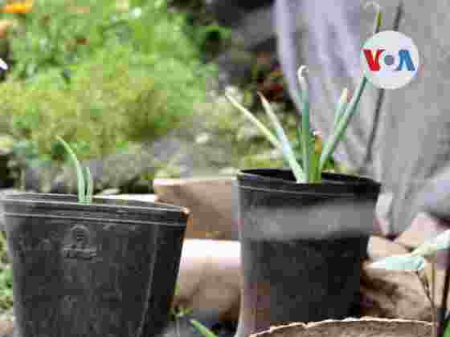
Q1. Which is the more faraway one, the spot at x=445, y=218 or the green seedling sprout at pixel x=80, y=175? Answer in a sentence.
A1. For the spot at x=445, y=218 versus the green seedling sprout at pixel x=80, y=175, the deeper object is the spot at x=445, y=218.

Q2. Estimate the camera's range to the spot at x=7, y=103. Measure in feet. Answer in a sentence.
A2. In camera coordinates, the spot at x=7, y=103 has a depth of 9.1 feet.

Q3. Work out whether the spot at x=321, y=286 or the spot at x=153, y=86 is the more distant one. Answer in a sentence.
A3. Of the pair the spot at x=321, y=286 and the spot at x=153, y=86, the one farther out is the spot at x=153, y=86.

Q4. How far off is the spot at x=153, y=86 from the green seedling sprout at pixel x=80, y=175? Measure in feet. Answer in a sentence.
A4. The spot at x=153, y=86 lies at a distance from the green seedling sprout at pixel x=80, y=175 of about 4.4 feet.

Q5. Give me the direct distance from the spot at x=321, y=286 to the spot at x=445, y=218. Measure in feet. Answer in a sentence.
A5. The spot at x=445, y=218 lies at a distance from the spot at x=321, y=286 of about 1.2 feet.

